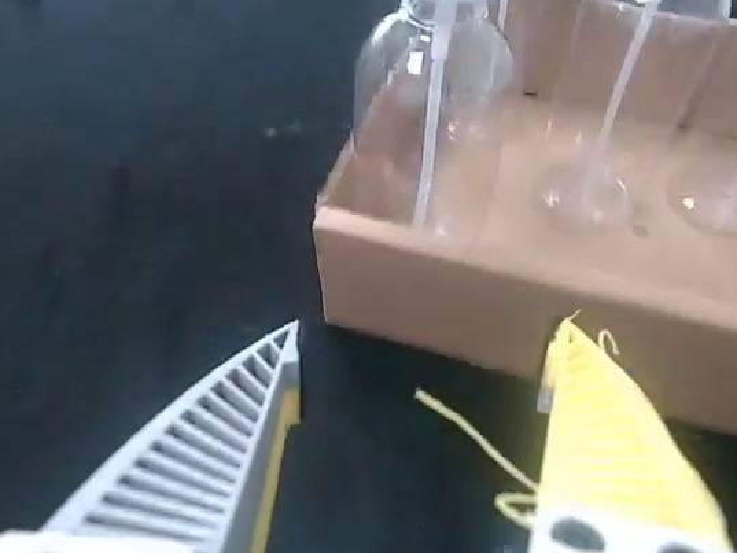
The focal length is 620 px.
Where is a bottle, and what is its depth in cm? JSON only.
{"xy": [435, 63], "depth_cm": 15.6}
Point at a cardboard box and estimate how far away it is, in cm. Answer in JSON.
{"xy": [718, 320], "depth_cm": 15.9}
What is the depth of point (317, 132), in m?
0.29
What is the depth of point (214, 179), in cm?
26.6
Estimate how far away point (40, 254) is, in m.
0.24
